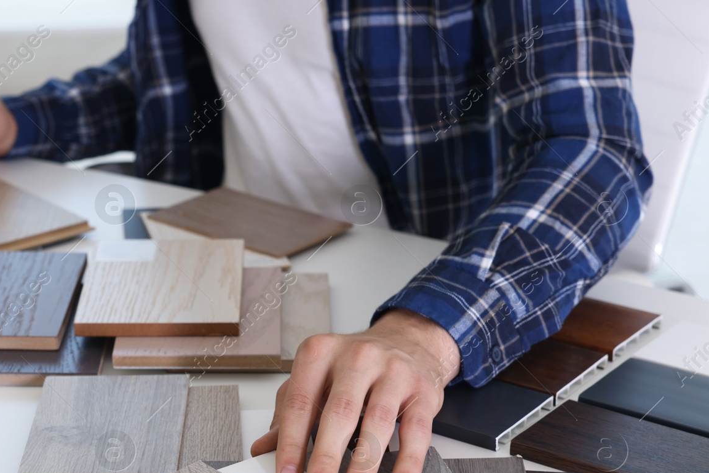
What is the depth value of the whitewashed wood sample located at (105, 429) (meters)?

Roughly 0.828 meters from the viewpoint.

